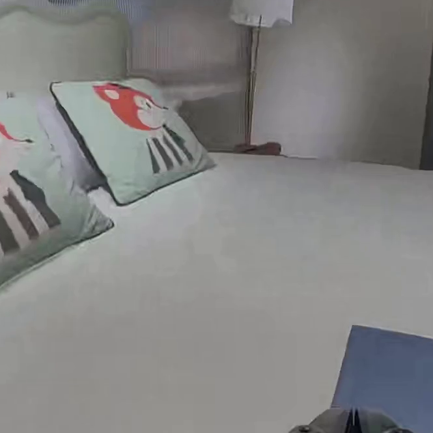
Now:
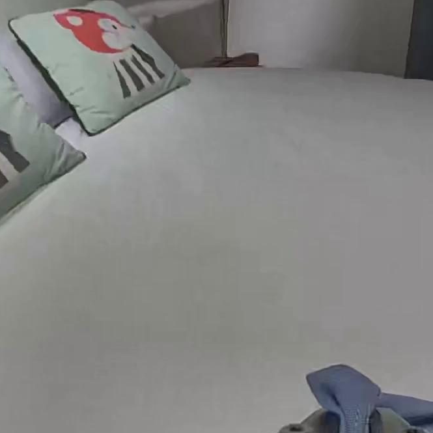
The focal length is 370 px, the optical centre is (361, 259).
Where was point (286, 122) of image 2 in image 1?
[306, 207]
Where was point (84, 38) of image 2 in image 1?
[119, 111]
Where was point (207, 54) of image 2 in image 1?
[232, 141]
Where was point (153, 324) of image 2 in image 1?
[171, 380]
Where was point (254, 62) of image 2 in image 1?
[276, 151]
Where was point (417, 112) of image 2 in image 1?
[429, 201]
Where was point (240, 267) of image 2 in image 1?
[258, 336]
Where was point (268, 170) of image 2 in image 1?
[288, 251]
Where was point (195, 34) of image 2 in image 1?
[222, 122]
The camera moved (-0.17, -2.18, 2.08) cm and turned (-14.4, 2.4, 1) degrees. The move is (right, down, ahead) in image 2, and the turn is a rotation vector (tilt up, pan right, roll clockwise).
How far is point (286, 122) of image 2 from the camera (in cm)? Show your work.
In image 1: (306, 207)
Lens distortion: too large to triangulate
Estimated depth ≈ 72.1 cm
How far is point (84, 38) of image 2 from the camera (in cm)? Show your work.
In image 1: (119, 111)
Lens distortion: too large to triangulate
Estimated depth ≈ 62.3 cm
